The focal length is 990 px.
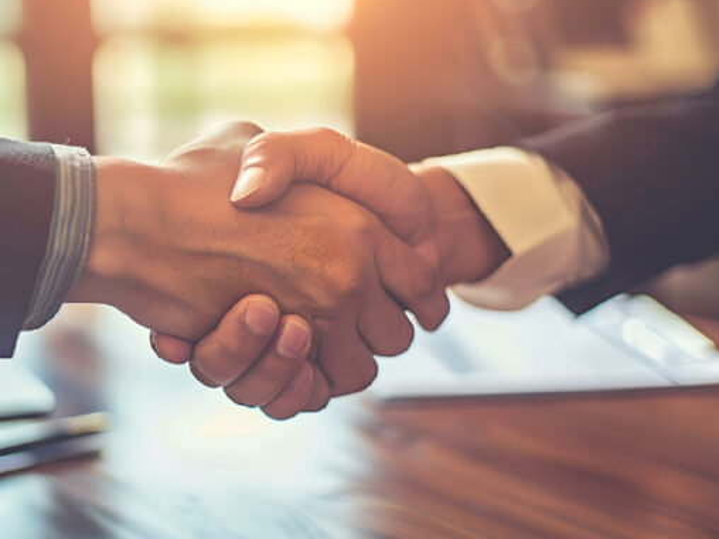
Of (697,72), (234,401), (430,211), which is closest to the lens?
(234,401)

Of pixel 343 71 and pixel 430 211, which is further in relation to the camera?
pixel 343 71

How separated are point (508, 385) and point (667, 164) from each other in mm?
343

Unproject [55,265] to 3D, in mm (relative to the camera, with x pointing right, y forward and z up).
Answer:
(-229, 733, 3)

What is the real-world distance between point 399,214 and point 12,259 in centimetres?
38

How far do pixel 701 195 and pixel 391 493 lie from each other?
576 millimetres

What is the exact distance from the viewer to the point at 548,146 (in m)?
1.07

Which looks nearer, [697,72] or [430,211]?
[430,211]

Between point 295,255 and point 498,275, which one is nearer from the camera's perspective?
point 295,255

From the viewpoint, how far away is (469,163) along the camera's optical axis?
3.44 feet

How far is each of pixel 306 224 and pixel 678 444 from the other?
35 cm

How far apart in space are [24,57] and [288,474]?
9.64 feet

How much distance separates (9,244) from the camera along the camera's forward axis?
0.70 meters

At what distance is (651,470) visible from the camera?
27.1 inches

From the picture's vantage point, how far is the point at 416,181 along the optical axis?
96 cm

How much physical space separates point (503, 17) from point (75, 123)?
1595mm

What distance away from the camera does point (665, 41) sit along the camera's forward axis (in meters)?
3.42

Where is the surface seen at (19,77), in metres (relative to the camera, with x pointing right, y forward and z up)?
(-1.16, 3.31, 0.66)

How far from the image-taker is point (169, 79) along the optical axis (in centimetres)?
356

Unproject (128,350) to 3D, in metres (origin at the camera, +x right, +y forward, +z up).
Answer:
(-0.24, 1.03, -0.08)

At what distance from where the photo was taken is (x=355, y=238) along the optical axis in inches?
34.5

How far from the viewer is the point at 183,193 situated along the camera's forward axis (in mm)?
827

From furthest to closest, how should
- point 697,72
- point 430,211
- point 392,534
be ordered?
point 697,72 → point 430,211 → point 392,534
